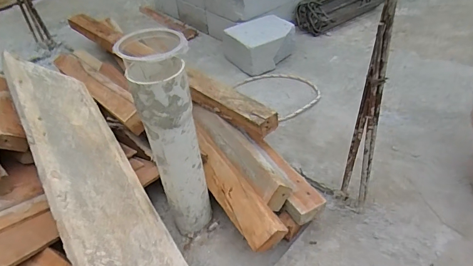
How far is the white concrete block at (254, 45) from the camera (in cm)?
113.6
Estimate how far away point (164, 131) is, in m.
0.556
